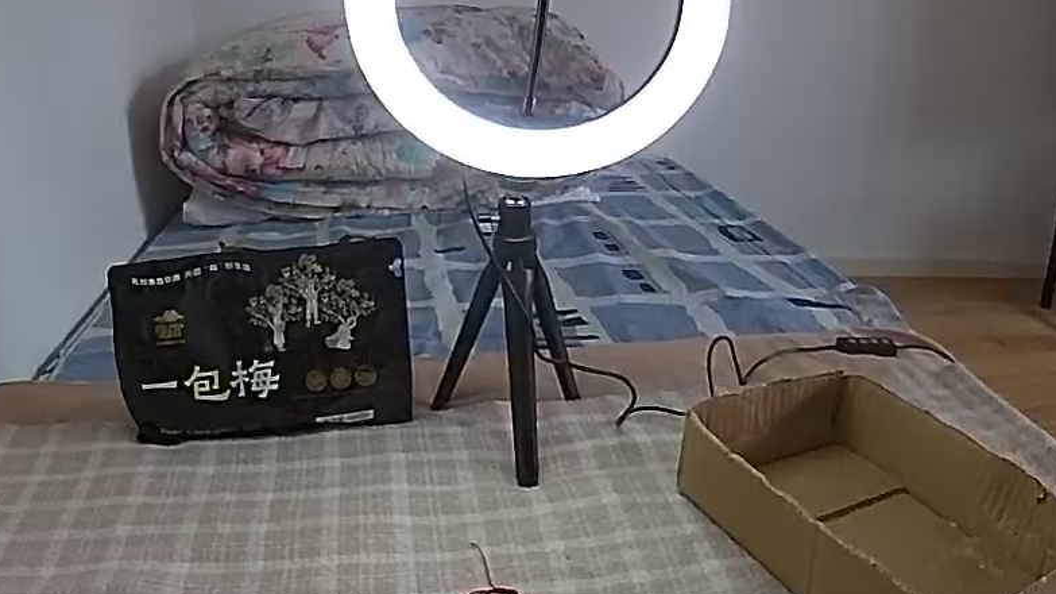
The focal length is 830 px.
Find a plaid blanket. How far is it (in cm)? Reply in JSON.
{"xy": [211, 570], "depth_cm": 50.0}
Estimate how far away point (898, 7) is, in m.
1.693
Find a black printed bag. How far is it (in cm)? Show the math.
Location: (265, 340)
Endpoints: (115, 356), (409, 326)
Span in pixels = sqrt((409 - 115)^2 + (356 - 326)^2) = 296 px
Real span ≈ 23.7 cm
Depth = focal length * real span / span in pixels = 830 * 23.7 / 296 = 66.5 cm
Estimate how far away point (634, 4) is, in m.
1.672
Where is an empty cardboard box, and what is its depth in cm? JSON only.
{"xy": [1006, 577], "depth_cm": 45.8}
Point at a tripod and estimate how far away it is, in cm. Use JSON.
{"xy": [528, 300], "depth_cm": 60.1}
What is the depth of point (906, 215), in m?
1.953
